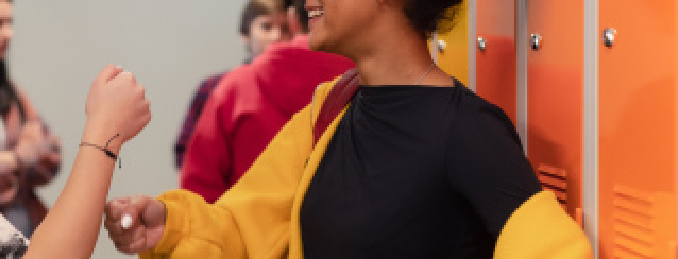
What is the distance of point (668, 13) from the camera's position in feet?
4.65

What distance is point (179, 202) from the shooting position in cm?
180

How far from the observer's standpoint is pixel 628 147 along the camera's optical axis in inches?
60.7

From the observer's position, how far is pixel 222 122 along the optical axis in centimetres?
301

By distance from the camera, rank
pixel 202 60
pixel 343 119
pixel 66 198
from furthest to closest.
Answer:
pixel 202 60 > pixel 343 119 > pixel 66 198

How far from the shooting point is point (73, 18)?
562 cm

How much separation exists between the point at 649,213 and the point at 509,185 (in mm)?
186

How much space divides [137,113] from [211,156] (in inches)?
57.4

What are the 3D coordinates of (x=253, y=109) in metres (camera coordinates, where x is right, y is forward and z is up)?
(-0.23, 2.96, 0.06)

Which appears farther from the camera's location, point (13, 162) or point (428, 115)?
point (13, 162)

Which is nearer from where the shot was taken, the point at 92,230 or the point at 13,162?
the point at 92,230

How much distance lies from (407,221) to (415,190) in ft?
0.16

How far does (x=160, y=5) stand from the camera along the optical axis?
567 centimetres

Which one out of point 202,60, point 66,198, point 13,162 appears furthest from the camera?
point 202,60

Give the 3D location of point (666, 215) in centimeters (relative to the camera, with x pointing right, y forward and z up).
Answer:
(42, 146, -11)

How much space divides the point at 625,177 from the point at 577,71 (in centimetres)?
21

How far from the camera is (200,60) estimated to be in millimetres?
5742

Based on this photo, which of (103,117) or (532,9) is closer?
(103,117)

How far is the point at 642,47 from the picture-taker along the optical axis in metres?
1.48

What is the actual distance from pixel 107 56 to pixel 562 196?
13.9 feet

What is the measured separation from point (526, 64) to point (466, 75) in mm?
314

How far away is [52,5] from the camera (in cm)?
562

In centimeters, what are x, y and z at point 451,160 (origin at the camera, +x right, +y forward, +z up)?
(16, 155, -4)
